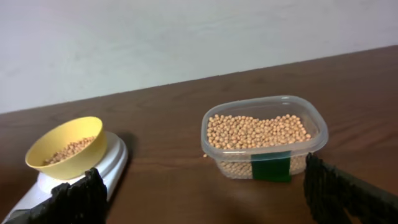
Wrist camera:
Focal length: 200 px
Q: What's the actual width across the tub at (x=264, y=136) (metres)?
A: ~0.152 metres
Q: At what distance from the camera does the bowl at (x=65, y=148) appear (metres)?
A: ~0.368 metres
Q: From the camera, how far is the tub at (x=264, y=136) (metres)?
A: ~0.295 metres
